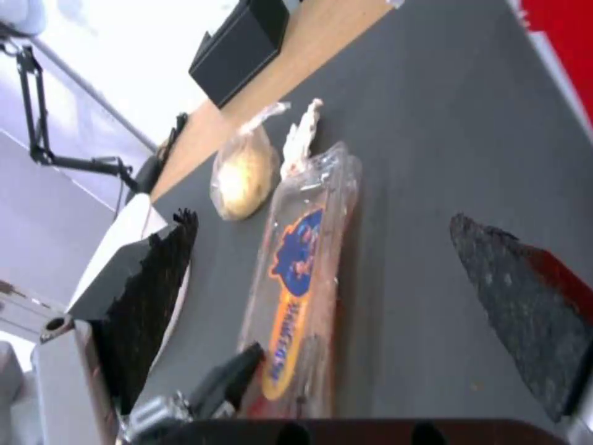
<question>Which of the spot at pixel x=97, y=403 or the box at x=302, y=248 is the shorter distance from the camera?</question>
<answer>The spot at pixel x=97, y=403, it seems.</answer>
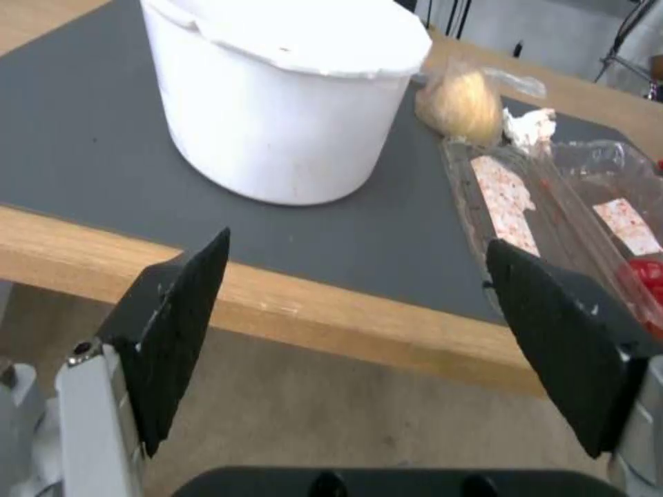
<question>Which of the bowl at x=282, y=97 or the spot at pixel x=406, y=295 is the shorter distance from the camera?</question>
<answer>The bowl at x=282, y=97, it seems.</answer>
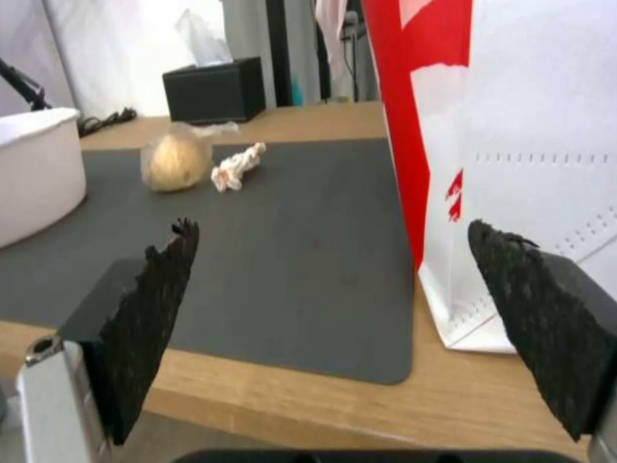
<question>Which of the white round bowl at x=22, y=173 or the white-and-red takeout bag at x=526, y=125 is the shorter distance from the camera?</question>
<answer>The white-and-red takeout bag, it seems.</answer>
